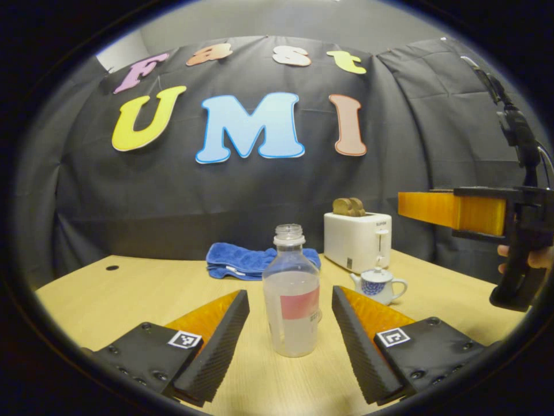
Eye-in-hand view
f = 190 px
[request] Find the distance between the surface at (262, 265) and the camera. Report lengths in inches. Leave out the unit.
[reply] 21
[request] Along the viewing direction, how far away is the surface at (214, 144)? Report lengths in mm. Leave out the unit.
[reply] 612
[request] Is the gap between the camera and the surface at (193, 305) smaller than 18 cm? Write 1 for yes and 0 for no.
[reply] 0
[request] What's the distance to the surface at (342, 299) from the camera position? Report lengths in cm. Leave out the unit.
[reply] 11
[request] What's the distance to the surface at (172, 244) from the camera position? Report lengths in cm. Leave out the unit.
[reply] 62
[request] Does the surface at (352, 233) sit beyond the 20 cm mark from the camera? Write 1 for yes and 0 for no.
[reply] 1
